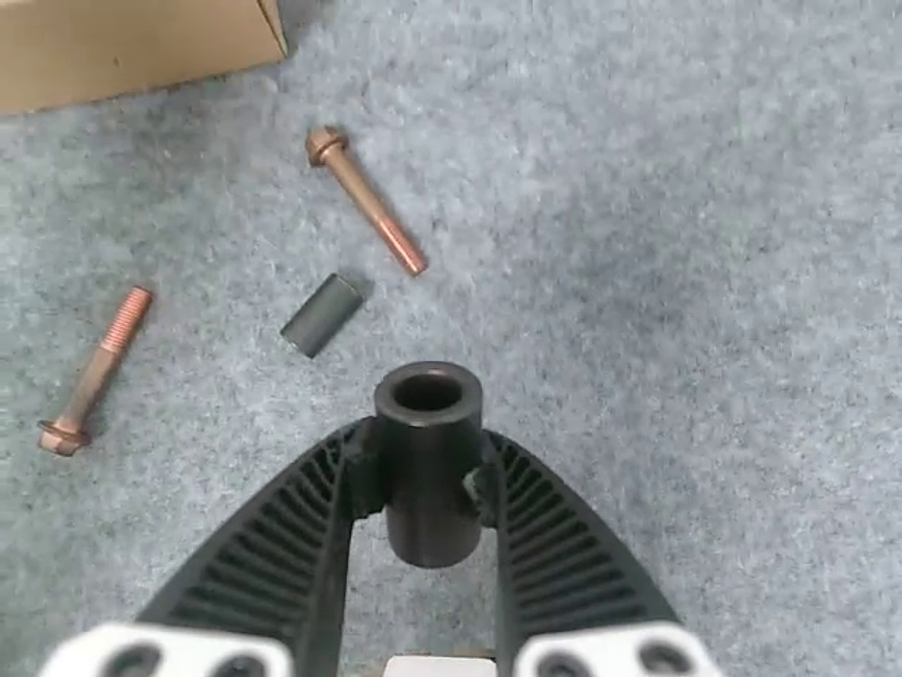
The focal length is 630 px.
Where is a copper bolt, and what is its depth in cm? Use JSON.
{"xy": [64, 436], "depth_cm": 25.5}
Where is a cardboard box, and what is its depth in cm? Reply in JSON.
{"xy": [66, 50], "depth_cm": 25.3}
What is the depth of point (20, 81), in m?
0.265
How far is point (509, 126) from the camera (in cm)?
29.0
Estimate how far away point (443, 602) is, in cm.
26.1
